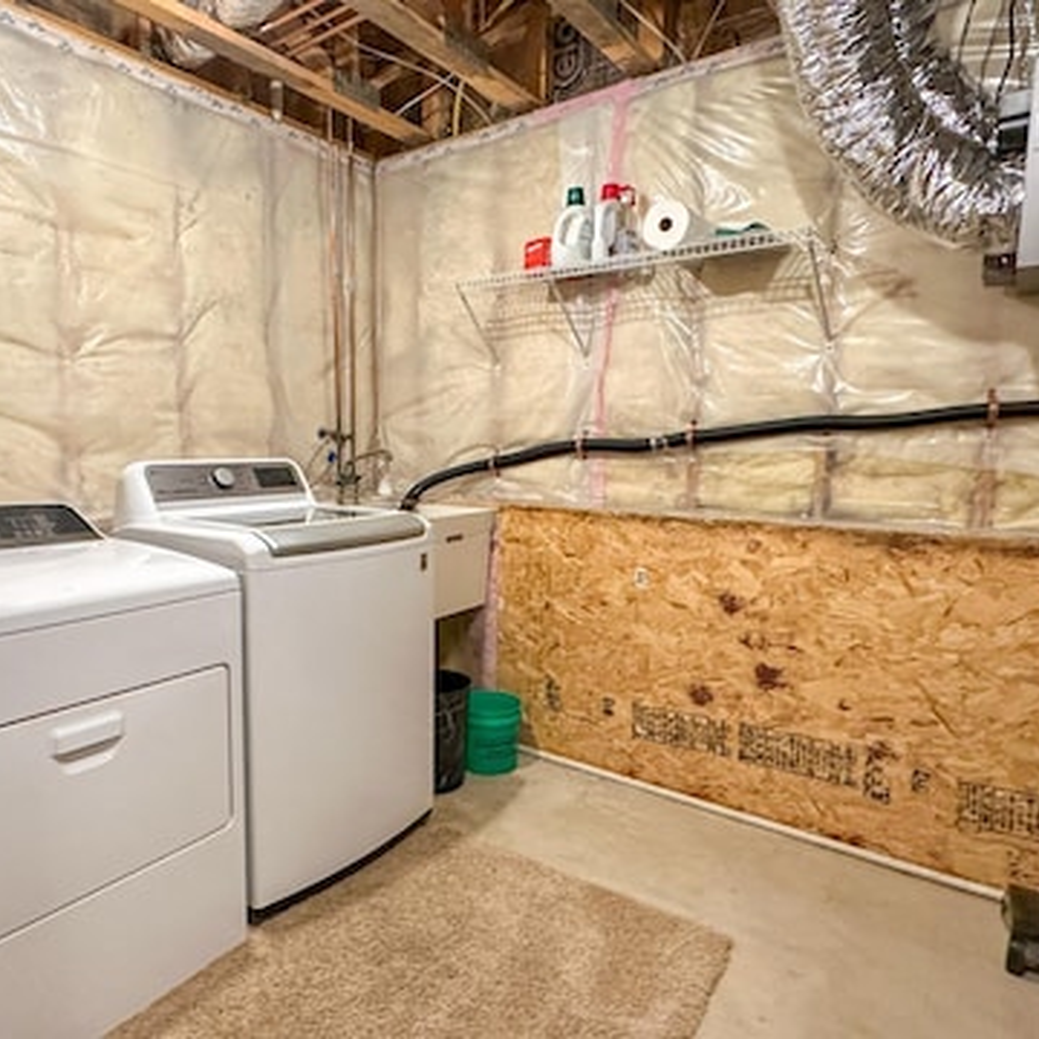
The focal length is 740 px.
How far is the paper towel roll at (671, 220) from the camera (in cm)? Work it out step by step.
Endpoints: (637, 228), (713, 228)
Physical span ≈ 22.7 cm
Apparent span = 713 - 637 = 76 px
Depth = focal length · physical span / apparent span = 740 · 22.7 / 76 = 221.0 cm
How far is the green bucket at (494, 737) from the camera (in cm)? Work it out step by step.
Endpoints: (495, 689), (492, 776)
Physical span ≈ 30.8 cm
Apparent span = √((495 - 492)² + (776 - 689)²) = 87 px
Depth = focal length · physical span / apparent span = 740 · 30.8 / 87 = 262.0 cm
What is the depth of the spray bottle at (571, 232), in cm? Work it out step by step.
Endpoints: (572, 186), (572, 266)
Physical span ≈ 26.7 cm
Apparent span = 266 - 186 = 80 px
Depth = focal length · physical span / apparent span = 740 · 26.7 / 80 = 247.0 cm
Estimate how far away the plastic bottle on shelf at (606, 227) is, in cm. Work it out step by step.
Endpoints: (609, 182), (605, 260)
Physical span ≈ 25.2 cm
Apparent span = √((609 - 605)² + (260 - 182)²) = 78 px
Depth = focal length · physical span / apparent span = 740 · 25.2 / 78 = 239.1 cm
